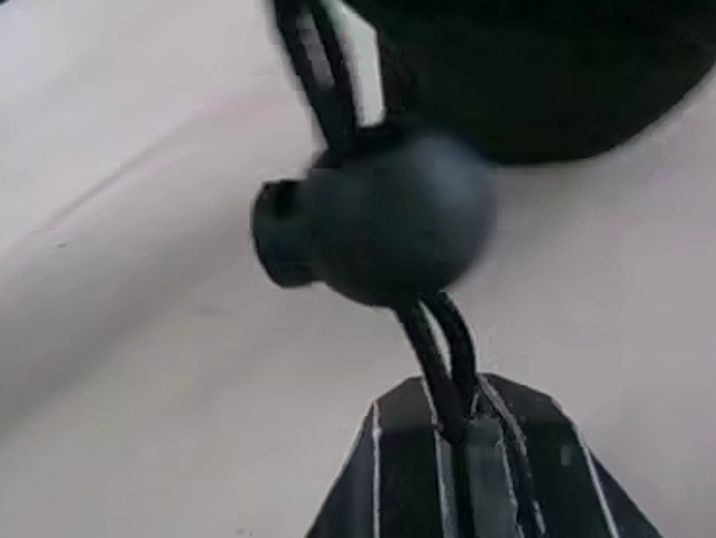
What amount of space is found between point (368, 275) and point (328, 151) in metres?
0.013

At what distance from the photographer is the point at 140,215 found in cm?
24.5

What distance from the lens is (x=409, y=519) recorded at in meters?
0.065

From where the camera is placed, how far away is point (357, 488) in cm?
7.1

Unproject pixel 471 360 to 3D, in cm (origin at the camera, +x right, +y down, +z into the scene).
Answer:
(1.2, 1.0, 7.8)

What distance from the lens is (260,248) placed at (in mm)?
77

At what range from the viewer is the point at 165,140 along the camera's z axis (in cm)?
27.9

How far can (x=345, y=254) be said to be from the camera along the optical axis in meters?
0.068

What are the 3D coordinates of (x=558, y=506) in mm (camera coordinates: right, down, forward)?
(18, 21, 65)

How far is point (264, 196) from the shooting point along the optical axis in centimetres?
7.8

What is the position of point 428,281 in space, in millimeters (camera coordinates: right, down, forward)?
(6, 1, 68)

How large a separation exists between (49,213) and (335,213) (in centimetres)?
23.2

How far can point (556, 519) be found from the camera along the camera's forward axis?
6.4 cm

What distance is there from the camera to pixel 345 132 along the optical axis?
0.236 feet
